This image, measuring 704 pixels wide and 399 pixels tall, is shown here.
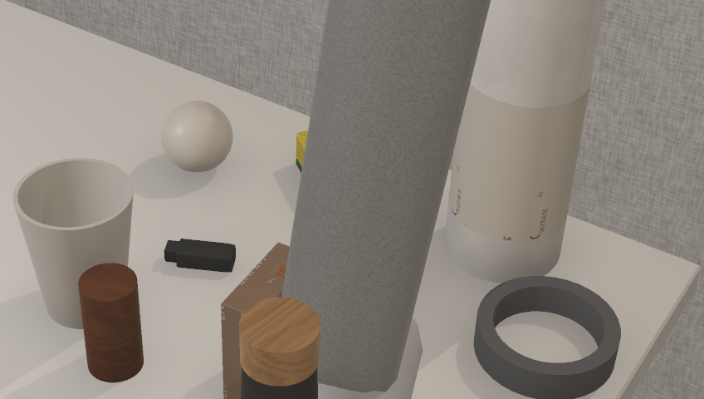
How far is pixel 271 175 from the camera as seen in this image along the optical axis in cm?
105.9

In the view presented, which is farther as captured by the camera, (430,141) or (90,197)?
(90,197)

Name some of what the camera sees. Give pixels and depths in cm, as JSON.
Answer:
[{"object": "plug", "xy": [201, 254], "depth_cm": 95.6}, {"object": "cup", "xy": [73, 205], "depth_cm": 91.9}]

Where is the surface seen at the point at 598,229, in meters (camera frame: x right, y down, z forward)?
(0.190, 0.023, 1.021)

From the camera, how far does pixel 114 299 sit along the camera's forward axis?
0.830 m

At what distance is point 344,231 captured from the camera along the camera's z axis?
2.056 ft

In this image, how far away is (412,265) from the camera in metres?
0.651

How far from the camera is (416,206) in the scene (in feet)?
2.040

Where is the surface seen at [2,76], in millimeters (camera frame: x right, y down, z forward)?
(-307, -107, 1157)

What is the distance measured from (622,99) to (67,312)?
655mm

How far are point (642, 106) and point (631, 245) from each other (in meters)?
0.344

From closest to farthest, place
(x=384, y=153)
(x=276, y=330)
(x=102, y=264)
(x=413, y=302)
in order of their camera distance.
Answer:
(x=276, y=330), (x=384, y=153), (x=413, y=302), (x=102, y=264)

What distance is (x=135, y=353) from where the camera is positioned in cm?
86.9

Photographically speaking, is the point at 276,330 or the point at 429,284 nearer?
the point at 276,330

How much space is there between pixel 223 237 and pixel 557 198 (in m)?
0.252

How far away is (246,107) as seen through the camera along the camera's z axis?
3.721 feet

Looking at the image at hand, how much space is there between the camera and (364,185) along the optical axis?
1.993 ft

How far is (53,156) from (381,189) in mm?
527
